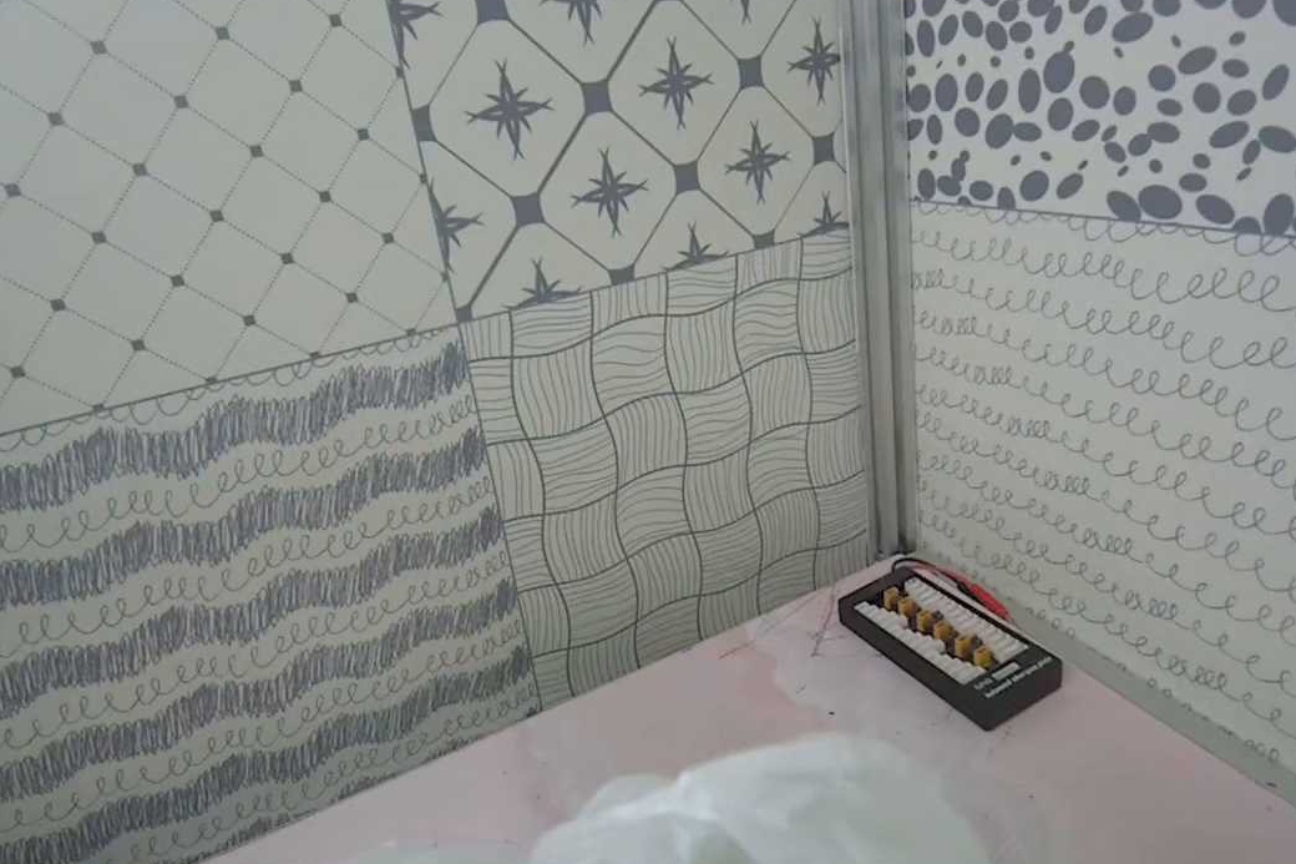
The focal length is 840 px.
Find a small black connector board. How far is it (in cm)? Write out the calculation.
Location: (914, 617)
Edge pixels: (869, 583), (1033, 703)
Size in the image = √((1033 - 869)² + (703 - 583)²) = 203 px
Physical size ≈ 14.0 cm
Depth = focal length × physical size / size in the image = 840 × 14.0 / 203 = 57.9 cm
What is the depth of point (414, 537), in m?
0.571
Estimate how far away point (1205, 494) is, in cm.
47.6
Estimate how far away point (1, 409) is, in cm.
45.2
